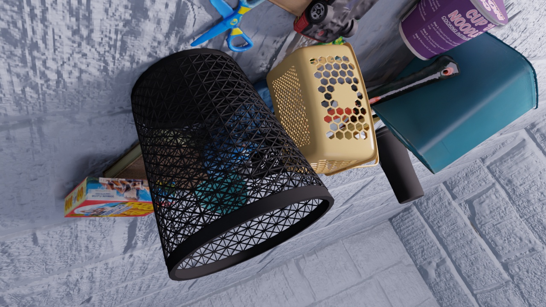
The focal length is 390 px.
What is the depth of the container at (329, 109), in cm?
60.3
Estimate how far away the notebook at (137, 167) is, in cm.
72.7
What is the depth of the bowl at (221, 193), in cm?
85.9
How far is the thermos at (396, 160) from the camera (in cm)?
112.1
